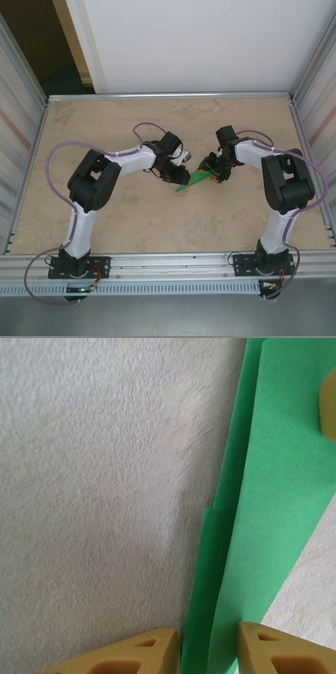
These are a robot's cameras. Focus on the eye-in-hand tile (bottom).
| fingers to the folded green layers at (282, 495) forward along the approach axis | 1.6 cm |
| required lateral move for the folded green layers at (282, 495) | right |
